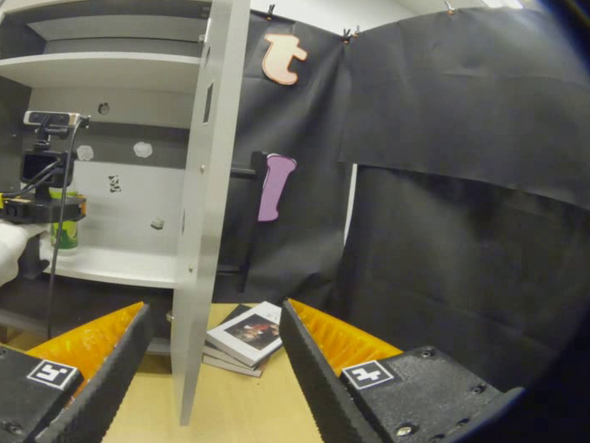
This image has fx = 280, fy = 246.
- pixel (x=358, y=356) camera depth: 9.7 cm
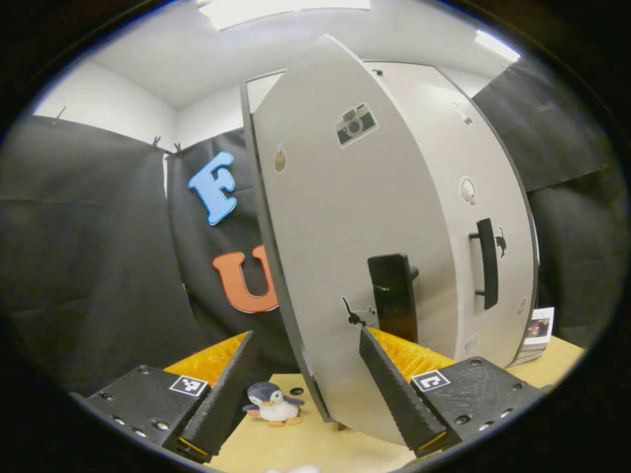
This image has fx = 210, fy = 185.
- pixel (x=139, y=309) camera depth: 52.1 cm
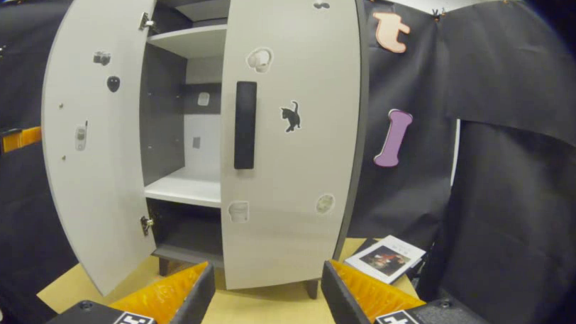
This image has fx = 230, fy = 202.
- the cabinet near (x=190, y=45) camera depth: 50.2 cm
